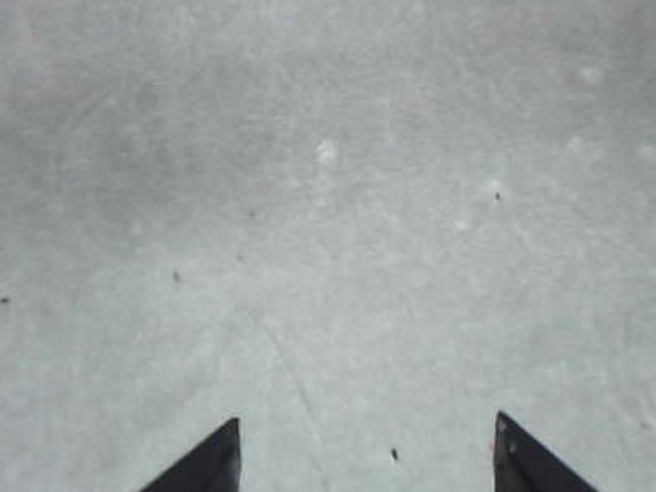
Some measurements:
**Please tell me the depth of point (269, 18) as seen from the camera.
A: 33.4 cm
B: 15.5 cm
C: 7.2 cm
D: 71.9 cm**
A: 33.4 cm

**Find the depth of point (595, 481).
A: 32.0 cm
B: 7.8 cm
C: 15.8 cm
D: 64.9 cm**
A: 32.0 cm

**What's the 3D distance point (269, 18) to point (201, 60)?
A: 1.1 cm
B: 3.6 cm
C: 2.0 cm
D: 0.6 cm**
B: 3.6 cm

